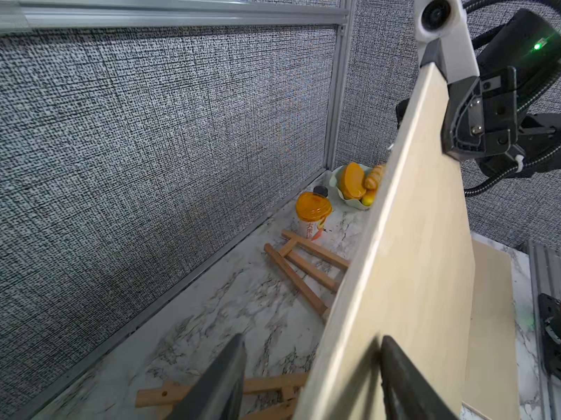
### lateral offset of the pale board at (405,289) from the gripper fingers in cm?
4.8cm right

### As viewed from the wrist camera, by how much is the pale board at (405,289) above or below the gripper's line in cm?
0.3cm up

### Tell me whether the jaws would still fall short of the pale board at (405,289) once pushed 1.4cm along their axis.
yes

